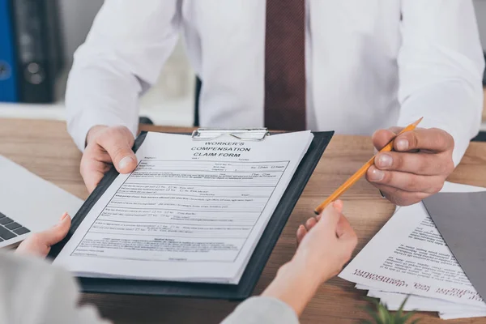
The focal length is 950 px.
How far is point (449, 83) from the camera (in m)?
1.42
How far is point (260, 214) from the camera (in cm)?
103.7
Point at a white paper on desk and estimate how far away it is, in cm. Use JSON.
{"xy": [185, 209], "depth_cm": 107.0}
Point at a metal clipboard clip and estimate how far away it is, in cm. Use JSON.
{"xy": [231, 133], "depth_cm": 120.9}
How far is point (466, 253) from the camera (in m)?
1.10
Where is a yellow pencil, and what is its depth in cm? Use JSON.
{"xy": [361, 171], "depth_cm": 111.2}
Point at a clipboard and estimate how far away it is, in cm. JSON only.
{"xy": [257, 254], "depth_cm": 98.4}
